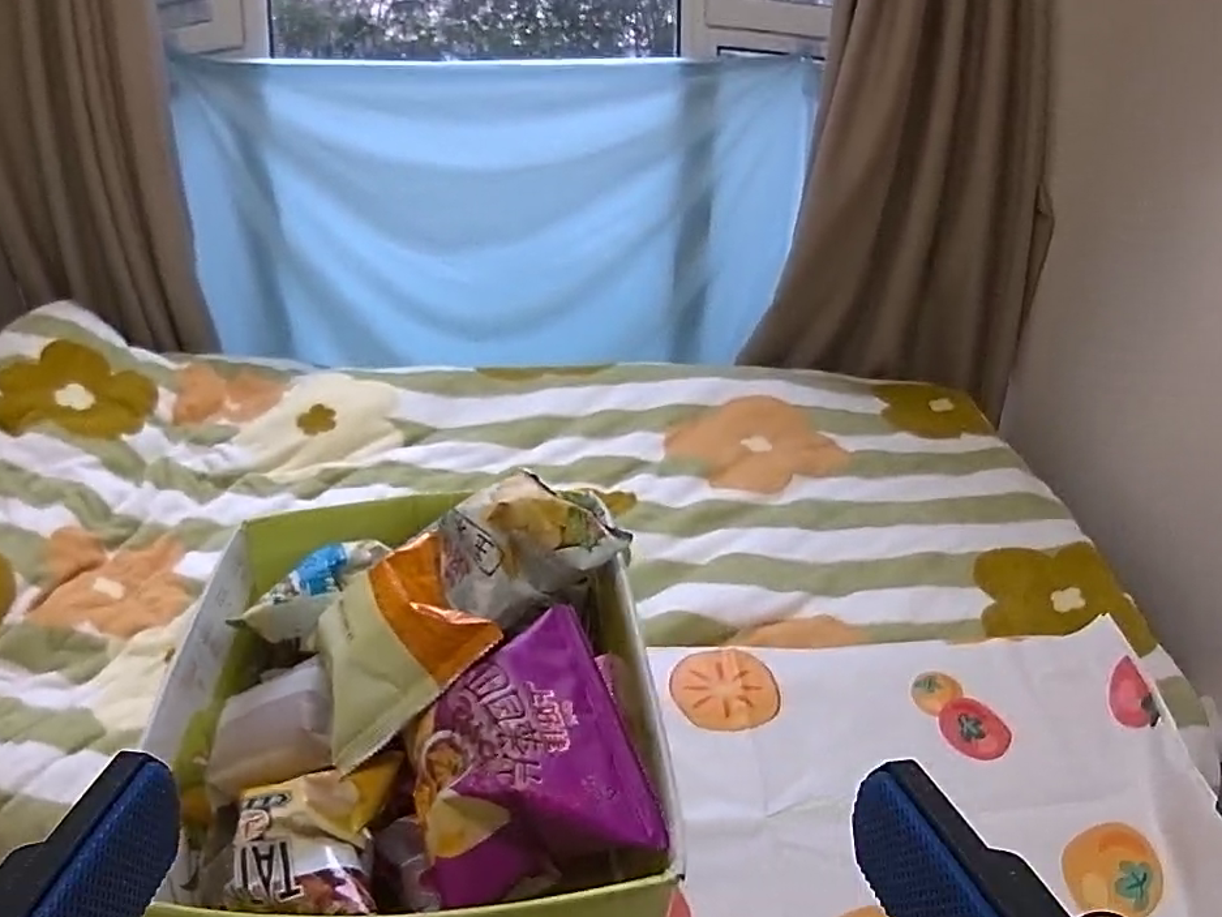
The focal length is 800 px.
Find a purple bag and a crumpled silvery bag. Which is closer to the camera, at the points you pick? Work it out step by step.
Purple bag: at (543, 749), depth ≈ 36.1 cm
Crumpled silvery bag: at (532, 540), depth ≈ 48.8 cm
Depths: 36.1 < 48.8
Closer to the camera: purple bag
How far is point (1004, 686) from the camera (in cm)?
57.2
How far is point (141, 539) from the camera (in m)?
1.082
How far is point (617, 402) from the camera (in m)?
1.405
